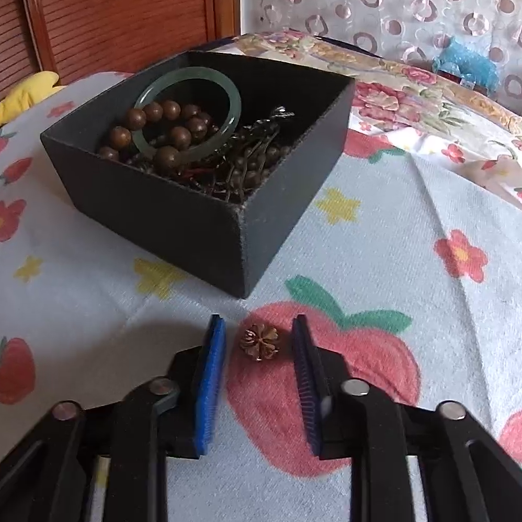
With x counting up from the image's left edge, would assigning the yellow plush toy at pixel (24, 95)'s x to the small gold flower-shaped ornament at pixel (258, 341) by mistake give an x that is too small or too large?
Too small
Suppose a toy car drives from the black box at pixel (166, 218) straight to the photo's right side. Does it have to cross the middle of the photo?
Yes
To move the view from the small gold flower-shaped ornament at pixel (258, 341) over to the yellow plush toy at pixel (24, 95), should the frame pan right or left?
Left
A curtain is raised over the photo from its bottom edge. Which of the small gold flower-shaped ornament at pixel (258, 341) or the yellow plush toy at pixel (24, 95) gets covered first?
The small gold flower-shaped ornament
